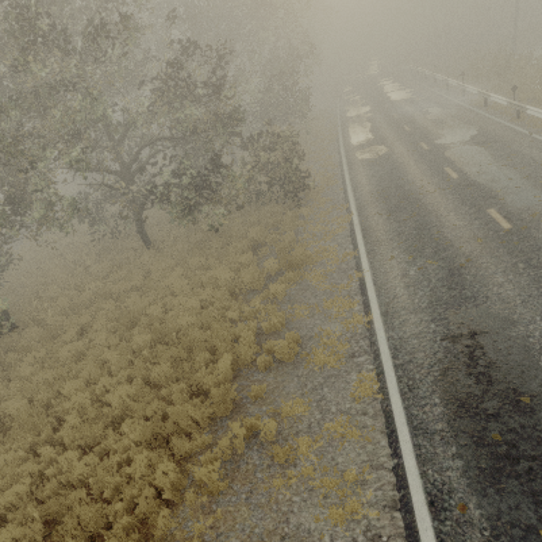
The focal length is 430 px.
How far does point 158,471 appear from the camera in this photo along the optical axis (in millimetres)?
7054

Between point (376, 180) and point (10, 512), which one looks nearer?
point (10, 512)

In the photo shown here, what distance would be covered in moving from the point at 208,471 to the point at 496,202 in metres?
11.4

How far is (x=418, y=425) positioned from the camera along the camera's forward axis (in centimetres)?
676

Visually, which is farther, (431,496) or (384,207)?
(384,207)

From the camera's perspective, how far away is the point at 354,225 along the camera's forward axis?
15401 millimetres

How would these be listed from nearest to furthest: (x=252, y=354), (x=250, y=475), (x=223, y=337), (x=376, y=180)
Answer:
(x=250, y=475) < (x=252, y=354) < (x=223, y=337) < (x=376, y=180)

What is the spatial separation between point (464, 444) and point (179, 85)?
44.5ft

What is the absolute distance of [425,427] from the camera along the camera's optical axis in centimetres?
668

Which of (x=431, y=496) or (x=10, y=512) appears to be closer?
(x=431, y=496)

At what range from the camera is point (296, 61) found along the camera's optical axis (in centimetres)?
3253

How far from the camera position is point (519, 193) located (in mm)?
13659

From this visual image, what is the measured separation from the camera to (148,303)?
1379cm

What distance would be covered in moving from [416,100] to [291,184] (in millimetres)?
19631

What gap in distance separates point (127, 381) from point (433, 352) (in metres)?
7.24

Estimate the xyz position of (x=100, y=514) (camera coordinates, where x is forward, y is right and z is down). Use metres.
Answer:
(6.64, -2.88, 4.10)

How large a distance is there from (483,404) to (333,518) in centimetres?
297

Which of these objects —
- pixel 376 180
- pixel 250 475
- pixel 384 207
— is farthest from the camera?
pixel 376 180

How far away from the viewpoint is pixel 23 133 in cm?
1172

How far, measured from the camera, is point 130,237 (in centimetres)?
2173

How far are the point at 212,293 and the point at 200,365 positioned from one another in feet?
12.1

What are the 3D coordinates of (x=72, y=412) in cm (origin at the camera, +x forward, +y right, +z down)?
(897, -442, 315)
